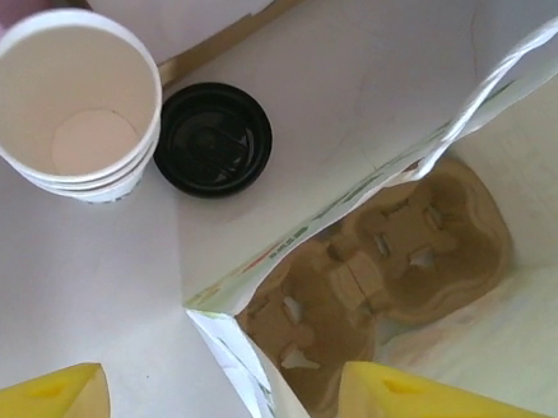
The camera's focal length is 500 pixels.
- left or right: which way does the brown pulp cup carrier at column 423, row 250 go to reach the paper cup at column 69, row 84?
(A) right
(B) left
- (B) left
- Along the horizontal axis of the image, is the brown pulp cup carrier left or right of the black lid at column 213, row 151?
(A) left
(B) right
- (B) right
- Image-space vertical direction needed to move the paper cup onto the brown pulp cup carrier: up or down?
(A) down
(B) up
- (A) down
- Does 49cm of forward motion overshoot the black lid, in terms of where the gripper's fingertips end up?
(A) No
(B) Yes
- (B) Yes
